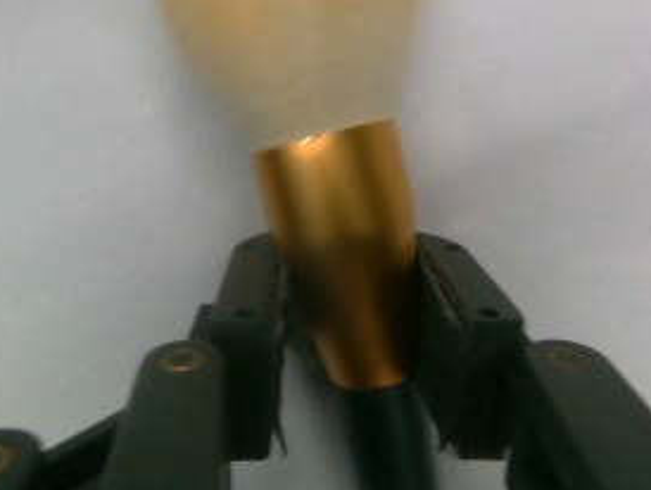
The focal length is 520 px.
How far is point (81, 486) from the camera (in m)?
0.064
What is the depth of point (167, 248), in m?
0.107
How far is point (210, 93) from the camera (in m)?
0.103
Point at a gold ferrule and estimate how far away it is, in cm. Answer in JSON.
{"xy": [336, 200], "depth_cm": 7.3}
